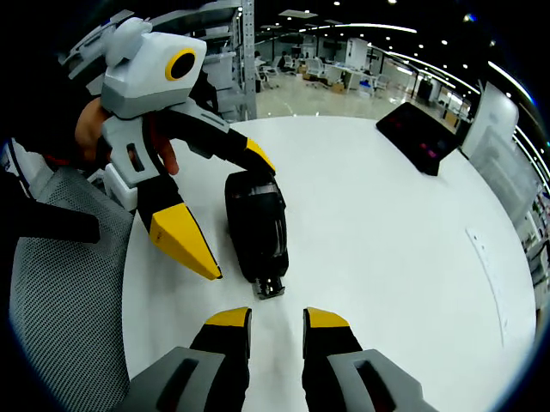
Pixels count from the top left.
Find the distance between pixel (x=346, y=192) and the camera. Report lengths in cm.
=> 24.1 centimetres
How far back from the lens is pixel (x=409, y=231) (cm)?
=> 20.3 centimetres
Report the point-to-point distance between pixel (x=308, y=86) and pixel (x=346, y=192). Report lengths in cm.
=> 389.6 centimetres
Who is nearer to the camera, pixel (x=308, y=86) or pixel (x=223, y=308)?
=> pixel (x=223, y=308)
